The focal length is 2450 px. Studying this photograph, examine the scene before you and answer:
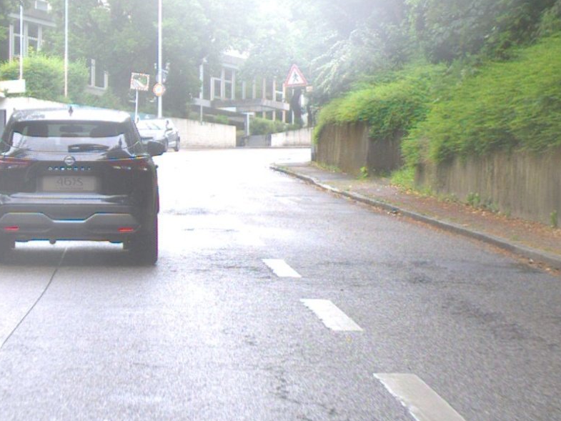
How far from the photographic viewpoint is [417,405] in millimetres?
12868

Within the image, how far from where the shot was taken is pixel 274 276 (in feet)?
74.4

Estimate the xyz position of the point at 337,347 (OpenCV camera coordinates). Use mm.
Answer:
(370, 887, 16054)

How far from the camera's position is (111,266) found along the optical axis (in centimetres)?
2404

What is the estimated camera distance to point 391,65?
6492 cm

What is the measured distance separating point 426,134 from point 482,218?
1476cm

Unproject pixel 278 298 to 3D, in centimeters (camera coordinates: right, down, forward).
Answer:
(-2, 71, 1996)

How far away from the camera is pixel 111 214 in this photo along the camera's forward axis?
23.9 meters

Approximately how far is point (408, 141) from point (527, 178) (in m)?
22.4

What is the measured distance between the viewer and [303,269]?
2382 cm

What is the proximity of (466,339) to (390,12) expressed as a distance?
51357 mm

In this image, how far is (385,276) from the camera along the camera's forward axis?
2302 cm

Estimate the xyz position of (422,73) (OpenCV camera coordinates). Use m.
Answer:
(3.68, -3.53, 63.82)

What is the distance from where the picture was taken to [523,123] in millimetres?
38122

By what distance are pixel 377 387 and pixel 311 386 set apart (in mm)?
378

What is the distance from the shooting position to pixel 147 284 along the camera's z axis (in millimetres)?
21221
